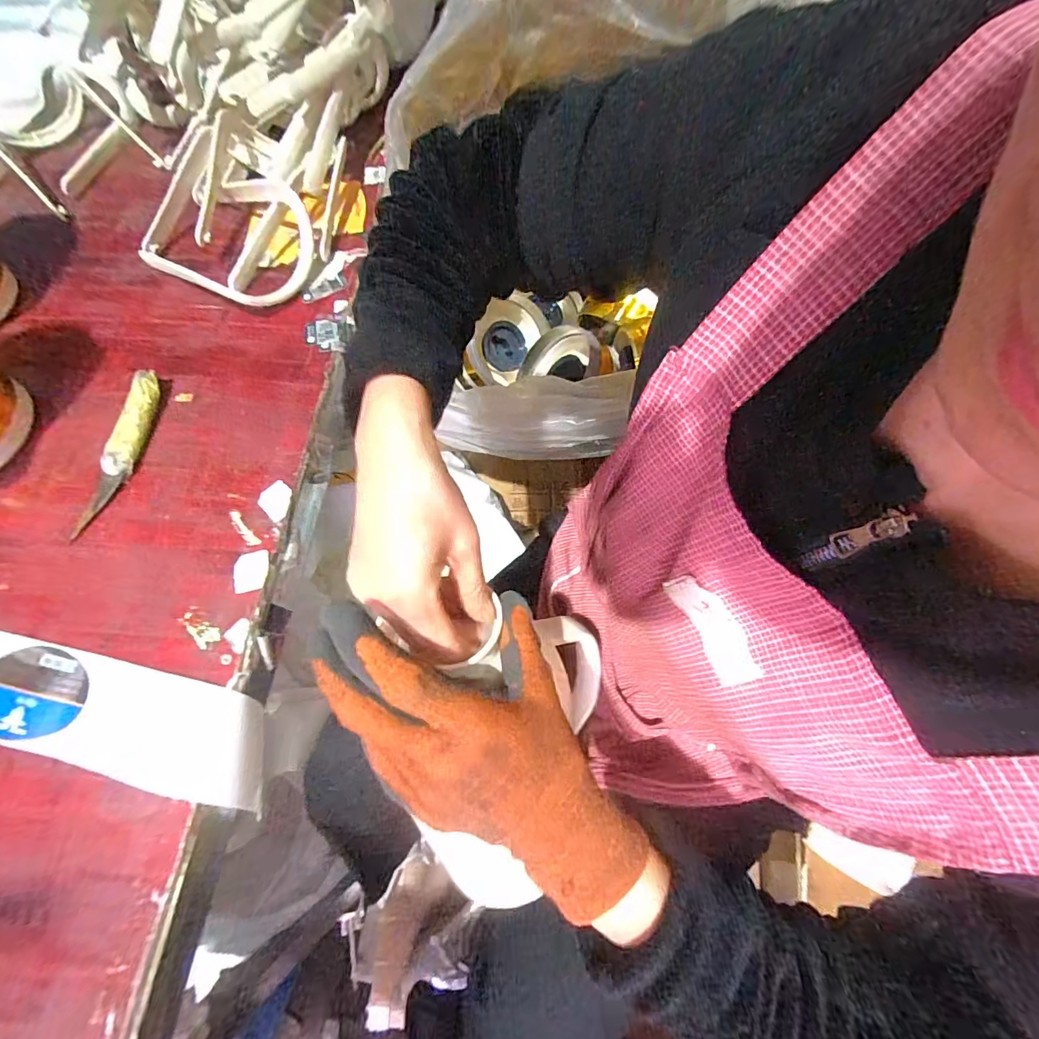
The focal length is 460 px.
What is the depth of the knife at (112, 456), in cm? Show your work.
Edges: (149, 370), (78, 538)
Physical size parallel to the image plane ≈ 16.9 cm
Size in the image = √((149 - 78)² + (538 - 370)²) = 182 px
Depth = focal length · physical size / size in the image = 460 · 16.9 / 182 = 42.7 cm
